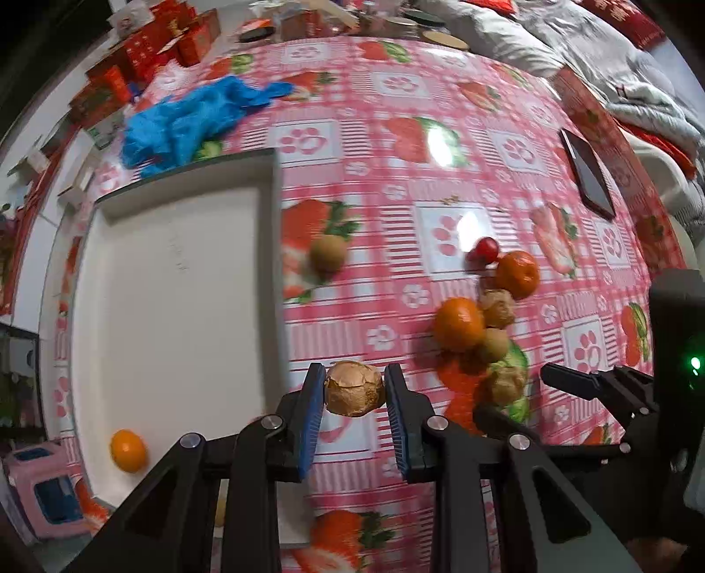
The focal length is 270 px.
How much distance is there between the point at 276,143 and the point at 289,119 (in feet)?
0.141

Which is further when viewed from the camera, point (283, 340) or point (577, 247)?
point (577, 247)

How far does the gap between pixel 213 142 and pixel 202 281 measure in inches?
6.73

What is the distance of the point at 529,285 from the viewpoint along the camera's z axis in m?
0.176

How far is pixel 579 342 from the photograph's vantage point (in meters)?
0.196

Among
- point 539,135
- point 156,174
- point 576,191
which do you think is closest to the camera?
point 156,174

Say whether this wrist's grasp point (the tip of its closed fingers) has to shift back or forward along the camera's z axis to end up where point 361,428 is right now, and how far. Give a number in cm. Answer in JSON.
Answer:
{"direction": "forward", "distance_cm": 4.3}

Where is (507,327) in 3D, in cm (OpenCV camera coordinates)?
(12.4, 2.1, 19.8)

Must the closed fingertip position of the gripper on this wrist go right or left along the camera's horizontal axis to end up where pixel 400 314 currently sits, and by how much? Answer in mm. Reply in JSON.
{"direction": "right", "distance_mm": 33}

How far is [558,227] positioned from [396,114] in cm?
22.0

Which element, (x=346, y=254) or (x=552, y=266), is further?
(x=552, y=266)

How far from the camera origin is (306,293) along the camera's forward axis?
0.197 metres

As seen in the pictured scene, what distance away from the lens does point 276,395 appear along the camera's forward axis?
17.4 centimetres

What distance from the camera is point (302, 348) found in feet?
0.611

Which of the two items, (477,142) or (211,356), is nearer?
(211,356)

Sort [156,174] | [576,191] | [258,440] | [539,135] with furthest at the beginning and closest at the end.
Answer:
[539,135]
[576,191]
[156,174]
[258,440]

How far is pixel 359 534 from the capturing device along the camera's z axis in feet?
0.492

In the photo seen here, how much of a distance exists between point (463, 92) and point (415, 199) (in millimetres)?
242

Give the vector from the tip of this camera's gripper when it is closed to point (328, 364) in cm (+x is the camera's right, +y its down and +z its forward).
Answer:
(-1.8, 0.9, 5.4)

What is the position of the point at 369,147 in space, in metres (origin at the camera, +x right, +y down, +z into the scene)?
(0.013, -0.151, 0.238)

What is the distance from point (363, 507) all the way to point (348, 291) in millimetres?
164

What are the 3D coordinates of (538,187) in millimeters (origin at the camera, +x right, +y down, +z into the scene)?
(210, -130, 241)

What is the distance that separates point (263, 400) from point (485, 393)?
0.534ft

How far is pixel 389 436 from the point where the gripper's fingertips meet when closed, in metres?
0.077

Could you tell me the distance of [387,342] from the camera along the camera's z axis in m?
0.190

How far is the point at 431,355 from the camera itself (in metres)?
0.189

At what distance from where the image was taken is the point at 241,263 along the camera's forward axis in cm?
19.6
